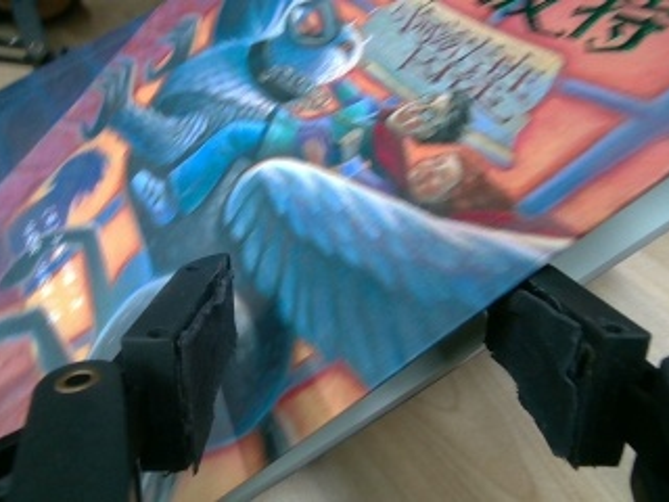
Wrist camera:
- Between the book seen at (x=323, y=157) and point (x=61, y=241), what's the distance?
- roughly 7 cm
- Between point (x=398, y=281) and the book seen at (x=323, y=157), which is at greater depth?
- the book seen at (x=323, y=157)
- Which of point (x=580, y=358) or point (x=61, y=241) is the shorter distance from the camera?
- point (x=580, y=358)
- Compute the norm of the vector from point (x=580, y=358) to point (x=414, y=203).
- roughly 4 cm
- From where this photo was taken, how far away is point (x=628, y=436)?
- roughly 7 cm
- How much is the distance from point (x=308, y=42) to point (x=63, y=34)?
- roughly 23 cm
- How far is point (x=398, y=281) from point (x=628, y=436)?
- roughly 4 cm
